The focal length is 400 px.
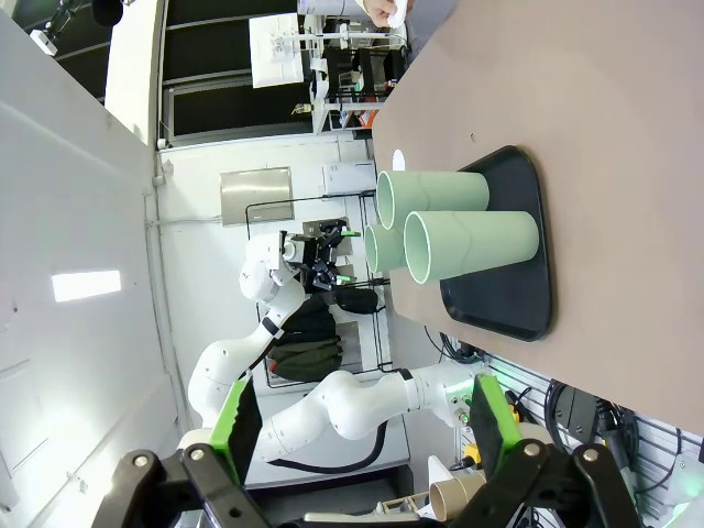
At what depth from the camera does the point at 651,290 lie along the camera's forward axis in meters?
0.30

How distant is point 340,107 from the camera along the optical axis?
2.93 m

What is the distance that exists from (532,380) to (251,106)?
4.27m

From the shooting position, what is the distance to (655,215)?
0.29 m

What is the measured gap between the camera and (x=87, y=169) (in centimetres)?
224.9

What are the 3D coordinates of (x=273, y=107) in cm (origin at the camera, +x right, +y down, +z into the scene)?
(-90.8, -193.3, 416.7)

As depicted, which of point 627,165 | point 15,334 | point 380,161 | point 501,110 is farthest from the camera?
point 15,334

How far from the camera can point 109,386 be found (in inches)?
93.64

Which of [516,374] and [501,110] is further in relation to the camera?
[516,374]

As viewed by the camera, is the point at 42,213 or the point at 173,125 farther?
the point at 173,125

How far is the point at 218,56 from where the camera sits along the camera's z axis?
12.735 feet

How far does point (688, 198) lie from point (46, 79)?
2616 millimetres

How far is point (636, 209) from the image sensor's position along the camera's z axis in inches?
12.18

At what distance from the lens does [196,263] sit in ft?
13.16

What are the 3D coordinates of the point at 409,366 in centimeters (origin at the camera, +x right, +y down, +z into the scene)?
(54.9, 86.7, 386.0)

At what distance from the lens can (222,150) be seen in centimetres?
401.0

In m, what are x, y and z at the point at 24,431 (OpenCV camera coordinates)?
(-1.510, 0.701, 1.284)

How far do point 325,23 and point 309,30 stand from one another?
222 mm

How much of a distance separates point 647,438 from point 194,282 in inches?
163.85

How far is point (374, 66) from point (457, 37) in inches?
106.37

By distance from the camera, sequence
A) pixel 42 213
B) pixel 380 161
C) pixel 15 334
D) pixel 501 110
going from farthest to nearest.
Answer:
pixel 42 213 > pixel 15 334 > pixel 380 161 > pixel 501 110

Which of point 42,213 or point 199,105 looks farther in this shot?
point 199,105

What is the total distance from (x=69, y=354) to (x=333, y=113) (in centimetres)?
291.5
